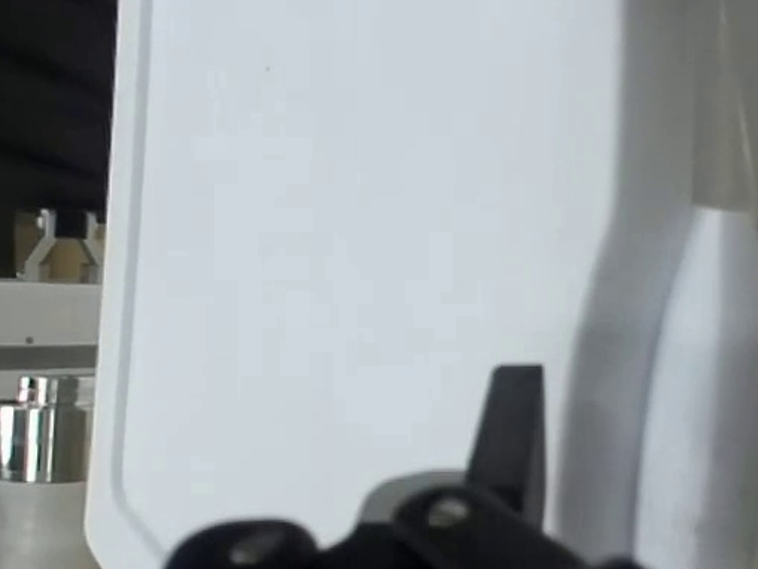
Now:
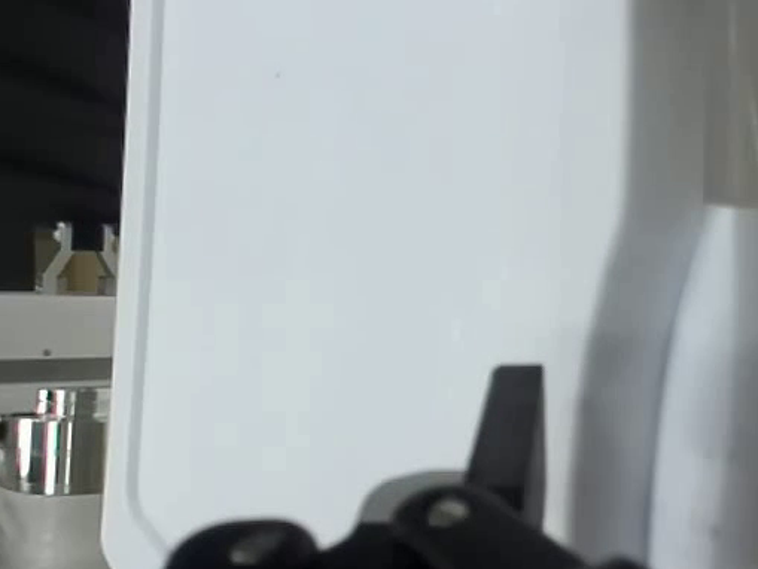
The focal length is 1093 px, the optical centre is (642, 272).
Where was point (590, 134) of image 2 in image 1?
[580, 137]
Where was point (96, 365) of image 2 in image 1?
[79, 353]
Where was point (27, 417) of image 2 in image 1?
[8, 405]
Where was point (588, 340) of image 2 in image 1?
[577, 340]
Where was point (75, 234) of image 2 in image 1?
[58, 221]
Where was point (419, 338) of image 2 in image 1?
[407, 334]
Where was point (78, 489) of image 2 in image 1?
[60, 477]
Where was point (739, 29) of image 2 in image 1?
[728, 35]
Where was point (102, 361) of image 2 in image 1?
[85, 349]
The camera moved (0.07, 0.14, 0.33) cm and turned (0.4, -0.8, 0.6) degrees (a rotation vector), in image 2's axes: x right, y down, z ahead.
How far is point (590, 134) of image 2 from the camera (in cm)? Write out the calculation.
Same point in image 1: (580, 137)
Lens distortion: small
Without the rotation = (580, 137) rotated by (-0.4, 0.8, -0.6) degrees = (594, 145)
Disparity in y = 145 - 134 = 11 px
Pixels from centre = 145 - 272 = -127 px
Depth = (focal length * move down - pixels from centre * move ahead) / disparity = (1093 * 0.14 - (-127) * 0.33) / 11 = (153.02 - (-41.91)) / 11 = 194.93 / 11 = 17.7 cm
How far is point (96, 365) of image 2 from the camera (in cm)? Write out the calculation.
Same point in image 1: (79, 353)
Lens distortion: small
Without the rotation = (79, 353) rotated by (-0.4, 0.8, -0.6) degrees = (99, 366)
Disparity in x = 99 - 96 = 3 px, too small to triangulate
Depth by eye ≈ 70.9 cm
